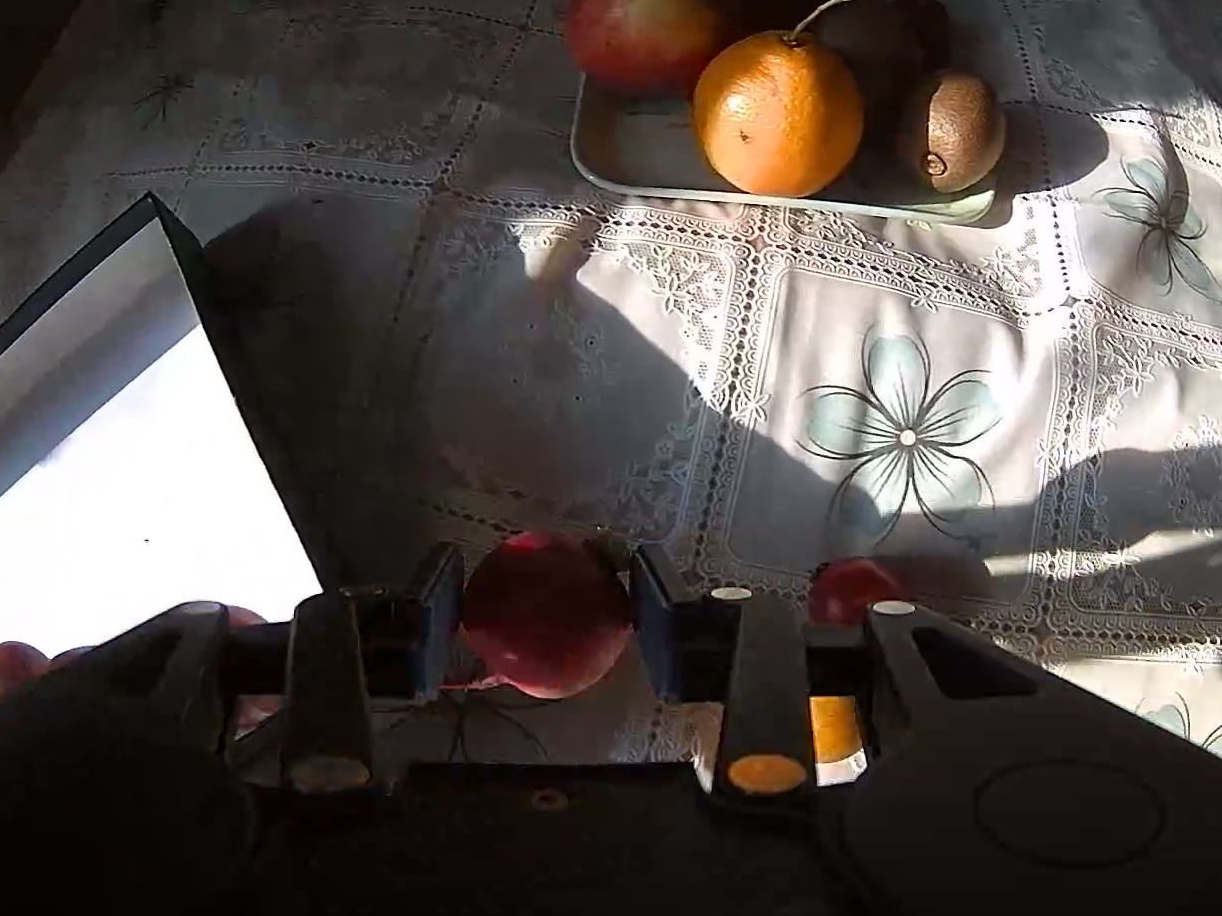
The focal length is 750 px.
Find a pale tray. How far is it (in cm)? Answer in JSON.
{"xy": [635, 153], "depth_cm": 30.5}
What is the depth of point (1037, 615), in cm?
20.8
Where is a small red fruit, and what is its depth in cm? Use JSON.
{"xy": [853, 587], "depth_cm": 20.7}
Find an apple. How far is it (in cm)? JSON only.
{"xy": [645, 12], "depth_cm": 26.3}
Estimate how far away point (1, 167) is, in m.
0.413
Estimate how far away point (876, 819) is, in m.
0.048
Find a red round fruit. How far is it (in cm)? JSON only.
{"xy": [545, 612], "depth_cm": 12.4}
